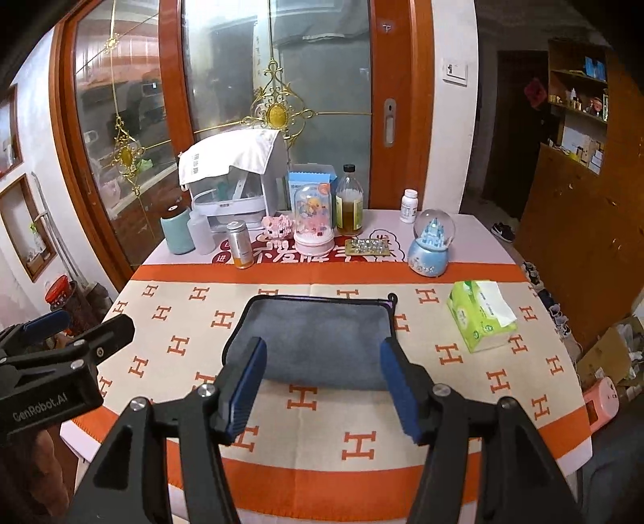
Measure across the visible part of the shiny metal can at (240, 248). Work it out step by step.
Real size: about 12.0 cm
Edges: (234, 220), (245, 268)
Size in the image = sqrt((245 - 234)^2 + (268 - 220)^2) = 49 px
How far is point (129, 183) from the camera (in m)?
0.80
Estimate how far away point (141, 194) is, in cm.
83.9
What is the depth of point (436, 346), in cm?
40.7
